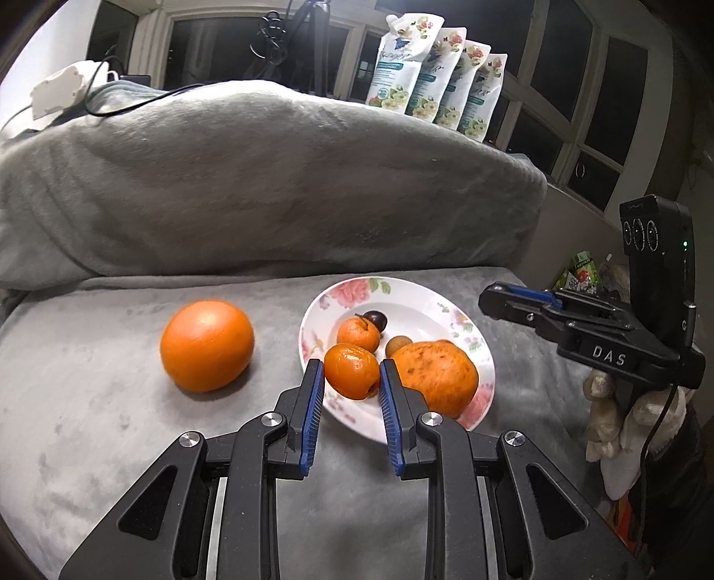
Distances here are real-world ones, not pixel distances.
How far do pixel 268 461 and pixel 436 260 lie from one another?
1.223 feet

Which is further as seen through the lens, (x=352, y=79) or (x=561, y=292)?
(x=352, y=79)

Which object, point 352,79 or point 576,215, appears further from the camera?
point 352,79

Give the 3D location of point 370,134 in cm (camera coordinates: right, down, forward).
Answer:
(1.9, -15.9, 23.5)

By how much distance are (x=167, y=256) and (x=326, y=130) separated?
8.13 inches

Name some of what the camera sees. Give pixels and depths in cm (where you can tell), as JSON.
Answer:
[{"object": "small orange fruit", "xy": [351, 372], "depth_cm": 11.2}, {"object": "grey blanket", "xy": [89, 401]}, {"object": "dark plum", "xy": [375, 319], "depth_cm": 25.3}, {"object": "brown longan", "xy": [399, 345]}, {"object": "big spotted orange", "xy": [435, 377], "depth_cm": 16.5}, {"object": "small tangerine", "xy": [358, 334], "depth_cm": 22.3}]

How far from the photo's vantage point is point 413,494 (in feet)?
0.511

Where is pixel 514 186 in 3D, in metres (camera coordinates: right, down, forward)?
(0.250, -0.169, 0.343)

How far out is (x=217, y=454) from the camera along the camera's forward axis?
2.54 inches

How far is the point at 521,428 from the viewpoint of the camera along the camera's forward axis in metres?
0.207

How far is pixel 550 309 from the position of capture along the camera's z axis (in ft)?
0.433

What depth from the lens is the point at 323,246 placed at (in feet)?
0.998

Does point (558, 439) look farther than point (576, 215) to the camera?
No

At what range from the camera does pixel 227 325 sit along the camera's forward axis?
175 mm

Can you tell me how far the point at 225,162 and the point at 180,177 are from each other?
44 mm

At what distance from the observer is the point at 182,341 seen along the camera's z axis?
0.156m

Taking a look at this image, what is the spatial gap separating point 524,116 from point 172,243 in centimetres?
169.1

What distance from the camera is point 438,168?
28.9cm
